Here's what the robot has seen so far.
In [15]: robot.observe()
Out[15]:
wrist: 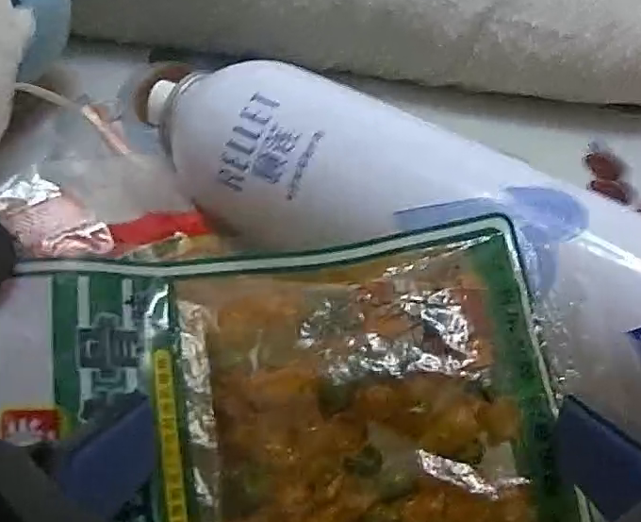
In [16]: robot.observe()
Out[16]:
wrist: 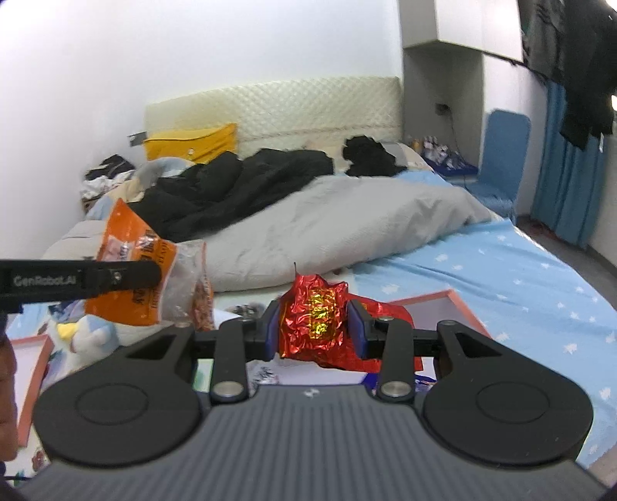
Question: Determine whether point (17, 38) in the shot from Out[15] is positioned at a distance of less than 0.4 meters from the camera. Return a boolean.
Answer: True

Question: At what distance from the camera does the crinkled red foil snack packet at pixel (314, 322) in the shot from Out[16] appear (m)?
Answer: 0.135

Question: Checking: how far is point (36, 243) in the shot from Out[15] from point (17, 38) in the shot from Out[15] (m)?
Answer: 0.087

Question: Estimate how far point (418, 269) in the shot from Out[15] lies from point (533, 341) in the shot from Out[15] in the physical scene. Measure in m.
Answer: 0.036

